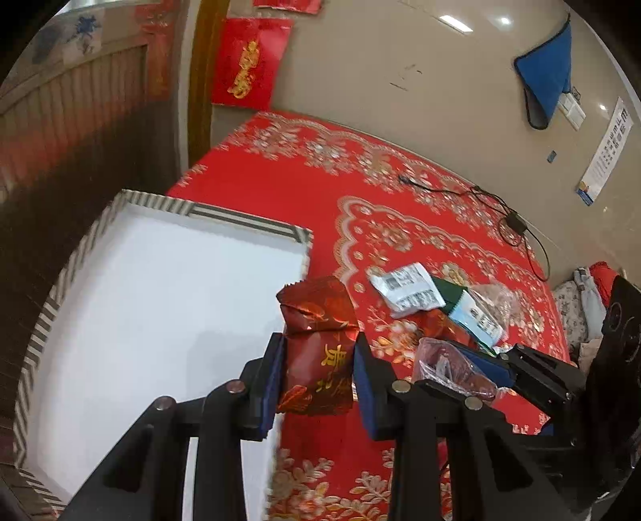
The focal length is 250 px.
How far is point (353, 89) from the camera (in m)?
0.47
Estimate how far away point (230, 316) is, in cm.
20.3
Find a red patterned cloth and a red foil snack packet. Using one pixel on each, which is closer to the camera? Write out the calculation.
Red patterned cloth: at (330, 180), depth ≈ 36.7 cm
Red foil snack packet: at (321, 324), depth ≈ 10.7 cm
Depths: 10.7 < 36.7
Closer to the camera: red foil snack packet
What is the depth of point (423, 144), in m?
0.56
